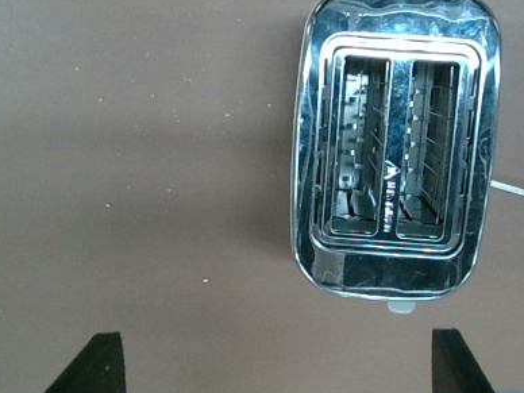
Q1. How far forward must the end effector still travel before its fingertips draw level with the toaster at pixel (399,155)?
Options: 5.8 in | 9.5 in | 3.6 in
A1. 9.5 in

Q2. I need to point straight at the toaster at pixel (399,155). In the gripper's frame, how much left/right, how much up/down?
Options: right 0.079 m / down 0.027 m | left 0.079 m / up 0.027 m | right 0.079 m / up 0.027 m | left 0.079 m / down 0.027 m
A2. right 0.079 m / up 0.027 m

